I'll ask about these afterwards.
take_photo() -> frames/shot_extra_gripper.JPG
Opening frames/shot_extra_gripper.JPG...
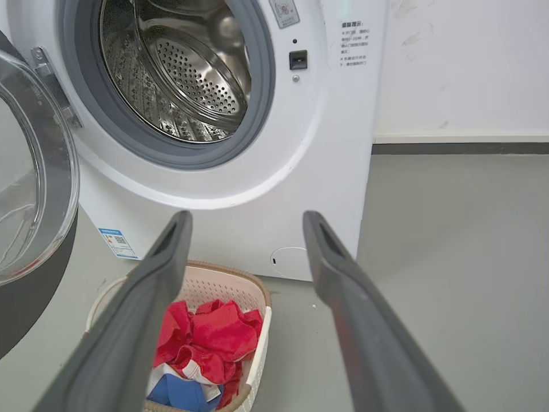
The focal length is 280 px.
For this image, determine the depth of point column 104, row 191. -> 56.6 cm
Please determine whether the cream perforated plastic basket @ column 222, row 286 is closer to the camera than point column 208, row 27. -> yes
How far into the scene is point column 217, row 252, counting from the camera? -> 62.7 cm
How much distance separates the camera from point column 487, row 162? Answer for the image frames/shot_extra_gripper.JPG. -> 96.5 cm
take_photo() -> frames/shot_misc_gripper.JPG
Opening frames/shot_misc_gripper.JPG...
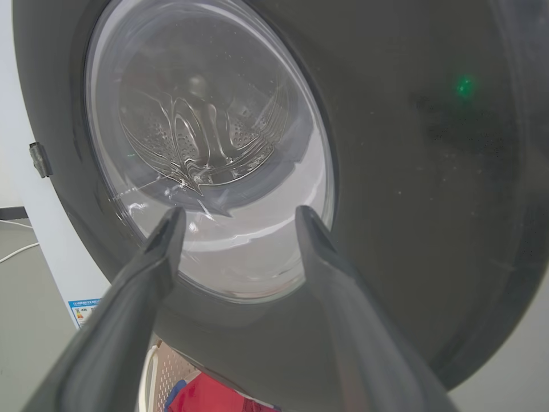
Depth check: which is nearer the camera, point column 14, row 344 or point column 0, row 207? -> point column 14, row 344
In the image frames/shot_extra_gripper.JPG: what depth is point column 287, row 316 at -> 61.7 cm
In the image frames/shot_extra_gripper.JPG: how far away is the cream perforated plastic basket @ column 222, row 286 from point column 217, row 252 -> 9.2 cm
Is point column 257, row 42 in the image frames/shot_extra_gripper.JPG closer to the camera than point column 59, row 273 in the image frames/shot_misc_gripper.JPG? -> yes
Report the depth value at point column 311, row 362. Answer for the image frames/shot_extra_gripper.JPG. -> 54.4 cm
